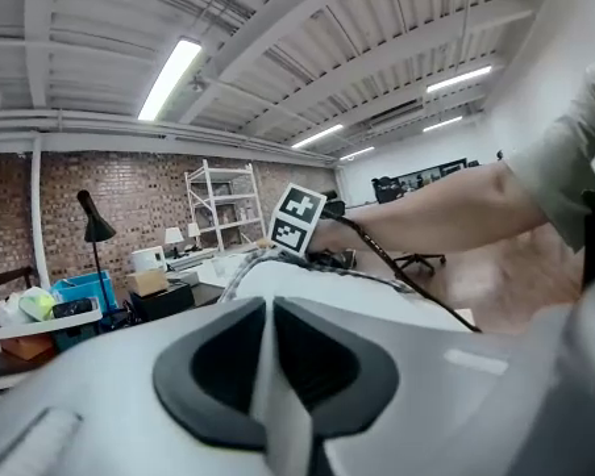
Is point column 116, row 184 less than 3.4 metres from the camera? Write 1 for yes and 0 for no. -> 1
depth of point column 365, row 65
(in metres) -> around 2.17 metres
Could you estimate how far point column 248, row 105 is from the camera in metres? -> around 2.80 metres
Range to point column 413, row 146 in metres? -> around 4.69 metres
Tell me the distance from the viewpoint to point column 300, row 115. (in metres) -> around 3.63 metres
point column 162, row 243 or point column 105, row 218 nearer to camera -> point column 105, row 218
Say how far point column 105, row 218 is from point column 248, row 105. (in metres) -> around 2.80 metres
